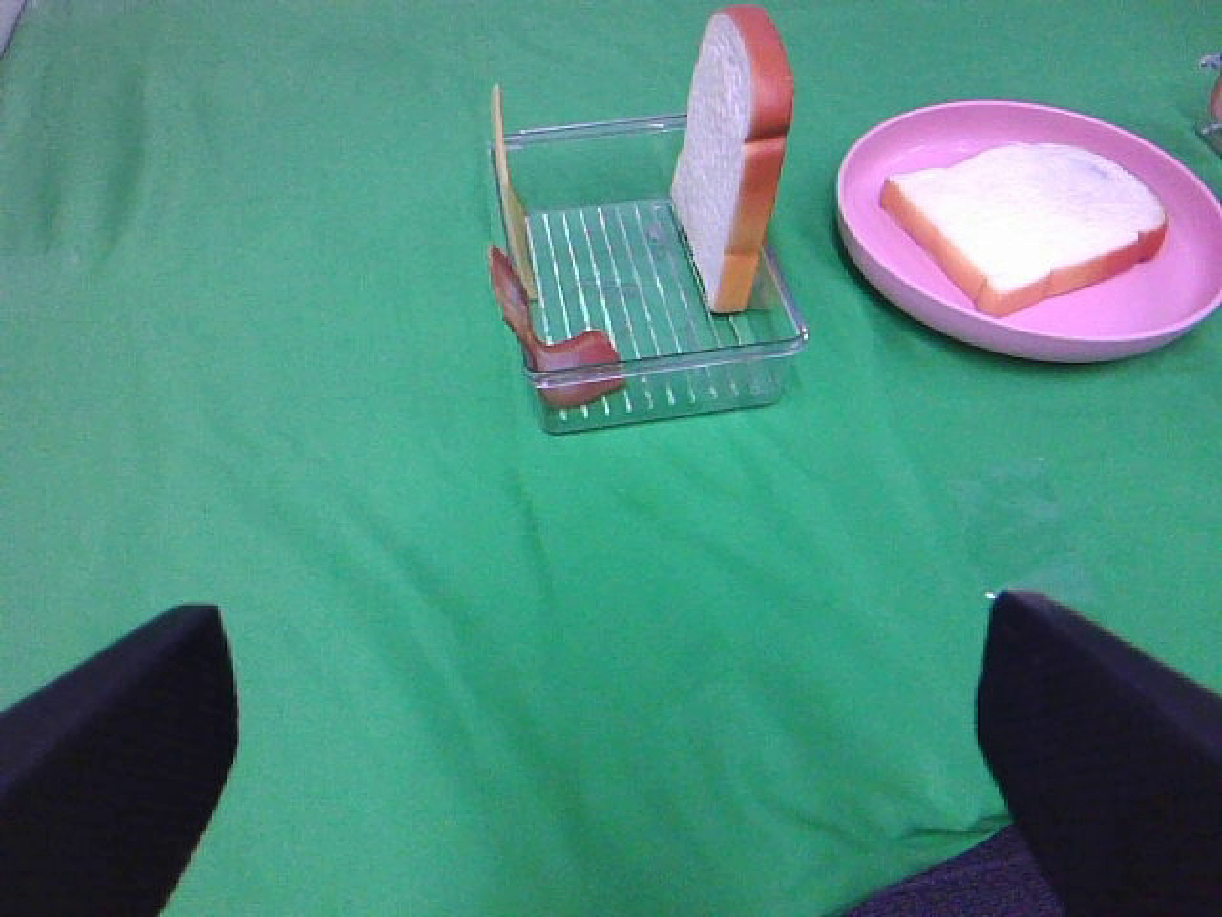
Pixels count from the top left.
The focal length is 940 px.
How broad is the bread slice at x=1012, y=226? 13.1 cm
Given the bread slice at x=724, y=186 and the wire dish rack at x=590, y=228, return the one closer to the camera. the bread slice
